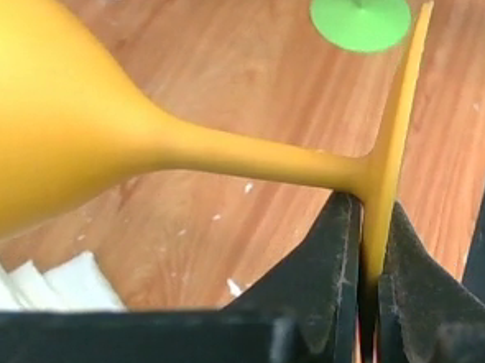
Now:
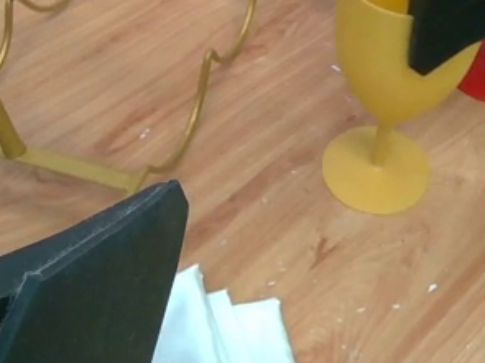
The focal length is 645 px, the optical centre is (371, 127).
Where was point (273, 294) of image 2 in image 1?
[85, 248]
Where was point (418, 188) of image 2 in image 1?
[210, 94]
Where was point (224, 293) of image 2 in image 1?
[29, 265]
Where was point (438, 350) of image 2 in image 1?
[268, 245]
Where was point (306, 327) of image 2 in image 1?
[130, 268]
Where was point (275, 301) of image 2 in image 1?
[88, 254]
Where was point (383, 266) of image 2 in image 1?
[194, 183]
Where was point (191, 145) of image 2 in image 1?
out of view
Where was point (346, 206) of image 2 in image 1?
hidden
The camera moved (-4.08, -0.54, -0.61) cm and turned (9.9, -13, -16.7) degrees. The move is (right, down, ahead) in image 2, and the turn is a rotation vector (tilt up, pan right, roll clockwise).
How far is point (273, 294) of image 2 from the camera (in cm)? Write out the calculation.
Match in image 1: (85, 248)
Lens distortion: small
Corrected for the turn = (85, 248) rotated by (-9.9, 13, 16.7) degrees = (201, 288)
Shift in x = 201 - 273 = -72 px
Pixels from centre = 201 - 371 = -170 px
Depth = (focal length * move right - pixels from centre * move ahead) / shift = (645 * (-4.08) - (-170) * (-0.61)) / (-72) = (-2631.6 - 103.7) / (-72) = -2735.3 / (-72) = 38.0 cm
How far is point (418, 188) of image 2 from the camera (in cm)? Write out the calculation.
Match in image 1: (210, 94)
Lens distortion: small
Corrected for the turn = (210, 94) rotated by (-9.9, 13, 16.7) degrees = (358, 181)
Shift in x = 358 - 418 = -60 px
Pixels from centre = 358 - 371 = -13 px
Depth = (focal length * move right - pixels from centre * move ahead) / shift = (645 * (-4.08) - (-13) * (-0.61)) / (-60) = (-2631.6 - 7.93) / (-60) = -2639.53 / (-60) = 44.0 cm
